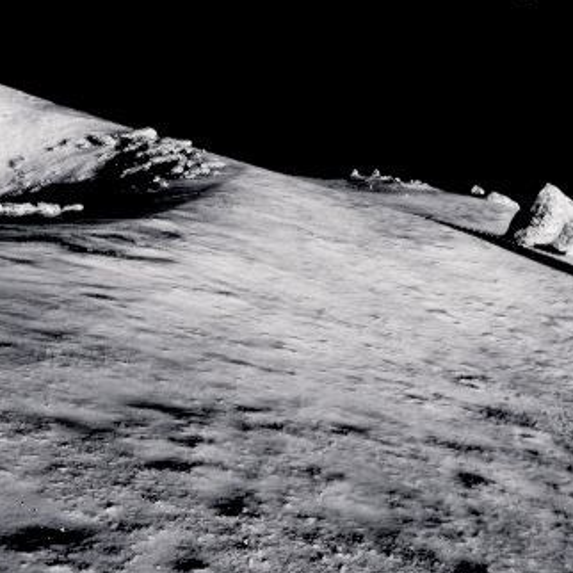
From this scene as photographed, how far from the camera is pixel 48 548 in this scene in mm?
4616

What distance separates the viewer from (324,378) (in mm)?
14413

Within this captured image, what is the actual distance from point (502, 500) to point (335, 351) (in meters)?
8.40

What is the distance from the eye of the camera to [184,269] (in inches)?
803

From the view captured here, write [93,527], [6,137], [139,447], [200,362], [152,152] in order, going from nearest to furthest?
[93,527], [139,447], [200,362], [152,152], [6,137]

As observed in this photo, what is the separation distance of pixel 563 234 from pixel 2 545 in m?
63.4

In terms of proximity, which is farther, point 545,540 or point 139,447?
point 545,540

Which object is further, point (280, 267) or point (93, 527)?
point (280, 267)

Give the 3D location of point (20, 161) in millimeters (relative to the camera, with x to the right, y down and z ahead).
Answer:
(-27213, -12182, 62534)

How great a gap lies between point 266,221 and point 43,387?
28557mm

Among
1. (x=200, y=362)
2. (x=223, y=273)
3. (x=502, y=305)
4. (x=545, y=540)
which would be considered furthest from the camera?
(x=502, y=305)

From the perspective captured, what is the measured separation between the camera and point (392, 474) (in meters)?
9.36

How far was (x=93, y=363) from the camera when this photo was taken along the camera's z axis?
9.76m

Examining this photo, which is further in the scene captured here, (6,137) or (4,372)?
(6,137)

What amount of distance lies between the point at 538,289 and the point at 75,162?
4507 cm

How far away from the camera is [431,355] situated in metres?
23.6

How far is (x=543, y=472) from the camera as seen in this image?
1327 centimetres

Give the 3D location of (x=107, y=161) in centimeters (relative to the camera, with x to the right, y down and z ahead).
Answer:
(-1734, -1159, 5923)

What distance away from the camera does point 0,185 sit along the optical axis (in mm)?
59432

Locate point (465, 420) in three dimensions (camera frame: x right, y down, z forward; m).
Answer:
(5.13, 3.88, 15.75)

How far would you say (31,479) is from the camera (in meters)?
5.61

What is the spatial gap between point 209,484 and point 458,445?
26.3 feet

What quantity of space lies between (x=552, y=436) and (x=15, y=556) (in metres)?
17.3
